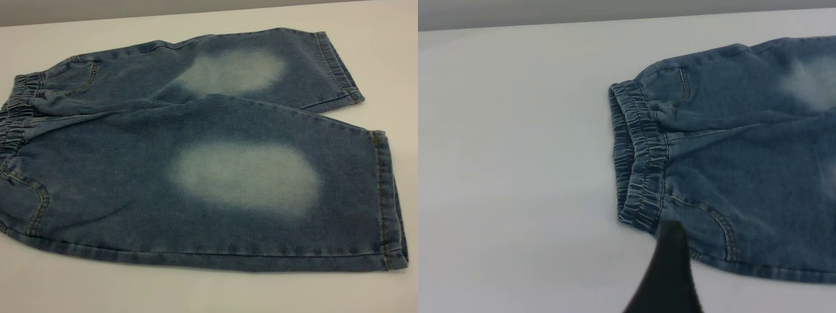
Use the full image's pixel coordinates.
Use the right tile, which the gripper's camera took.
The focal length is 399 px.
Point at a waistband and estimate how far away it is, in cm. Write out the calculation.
Position in the image: (640, 163)
Opposite edges: (613, 159), (668, 155)
Size in the image = sqrt((668 - 613)^2 + (159 - 155)^2) = 55 px
Physical size ≈ 7.1 cm
Depth = focal length * physical size / size in the image = 399 * 7.1 / 55 = 51.5 cm
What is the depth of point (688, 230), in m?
0.449
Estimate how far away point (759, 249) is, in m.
0.445
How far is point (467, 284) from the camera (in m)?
0.427
